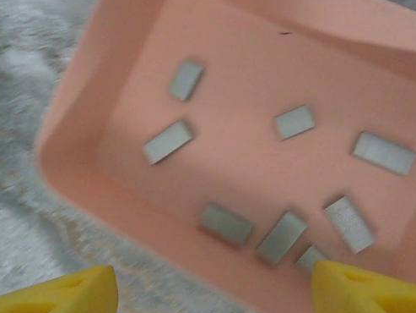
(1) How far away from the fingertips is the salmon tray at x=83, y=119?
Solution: about 4.6 inches
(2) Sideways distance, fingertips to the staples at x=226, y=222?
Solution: right by 0.3 inches
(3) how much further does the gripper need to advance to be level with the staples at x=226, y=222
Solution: about 2.9 inches
